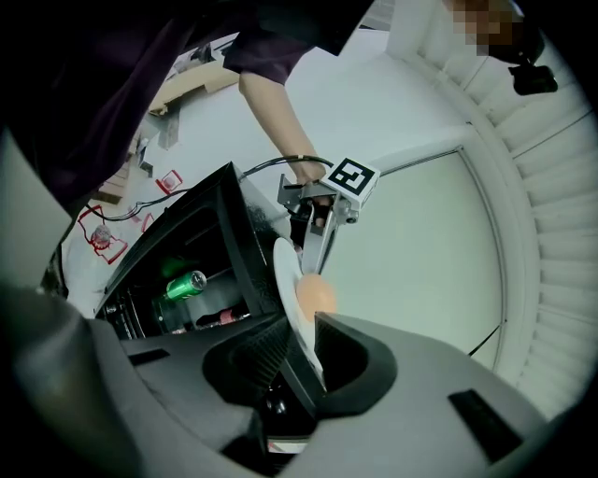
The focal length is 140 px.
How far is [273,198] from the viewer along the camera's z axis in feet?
2.251

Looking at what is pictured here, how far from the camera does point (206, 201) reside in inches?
5.39

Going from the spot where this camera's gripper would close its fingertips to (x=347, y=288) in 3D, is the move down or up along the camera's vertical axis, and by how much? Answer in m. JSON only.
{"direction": "down", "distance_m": 0.218}

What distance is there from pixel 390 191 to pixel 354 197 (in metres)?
0.750

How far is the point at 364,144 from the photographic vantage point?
24.57 inches

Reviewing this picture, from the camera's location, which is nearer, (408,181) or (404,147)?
(404,147)

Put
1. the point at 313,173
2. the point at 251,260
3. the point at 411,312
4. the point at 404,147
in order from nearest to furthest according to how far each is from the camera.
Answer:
the point at 251,260, the point at 313,173, the point at 404,147, the point at 411,312

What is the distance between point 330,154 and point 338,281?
695 mm

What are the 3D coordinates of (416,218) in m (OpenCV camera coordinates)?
(0.699, -0.135, 0.716)

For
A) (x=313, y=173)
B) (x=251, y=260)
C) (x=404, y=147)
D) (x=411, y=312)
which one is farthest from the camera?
(x=411, y=312)

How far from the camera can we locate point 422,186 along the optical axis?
0.710 m

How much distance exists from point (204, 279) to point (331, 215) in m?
0.374

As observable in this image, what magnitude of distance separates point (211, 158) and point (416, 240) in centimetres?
135.9

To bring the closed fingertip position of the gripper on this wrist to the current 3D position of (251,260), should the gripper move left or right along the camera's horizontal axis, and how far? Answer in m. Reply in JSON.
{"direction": "left", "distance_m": 0.039}

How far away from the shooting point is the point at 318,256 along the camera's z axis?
0.207m

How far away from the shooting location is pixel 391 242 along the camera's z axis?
0.737 meters

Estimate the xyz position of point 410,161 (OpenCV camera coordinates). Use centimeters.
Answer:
(70.8, -52.0, 70.7)

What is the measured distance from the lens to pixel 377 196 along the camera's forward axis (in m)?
0.750

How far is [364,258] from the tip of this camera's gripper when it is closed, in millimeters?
749

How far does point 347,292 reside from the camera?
771mm

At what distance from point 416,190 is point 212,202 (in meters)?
1.040

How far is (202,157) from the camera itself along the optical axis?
2.410ft

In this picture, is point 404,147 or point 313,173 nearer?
point 313,173

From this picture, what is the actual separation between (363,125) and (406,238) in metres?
0.709

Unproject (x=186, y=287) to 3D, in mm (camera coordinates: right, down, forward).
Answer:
(-297, 119, 296)

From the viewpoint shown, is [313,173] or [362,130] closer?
[313,173]

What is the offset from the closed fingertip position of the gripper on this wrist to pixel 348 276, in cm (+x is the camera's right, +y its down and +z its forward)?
(27.8, 15.1, 66.4)
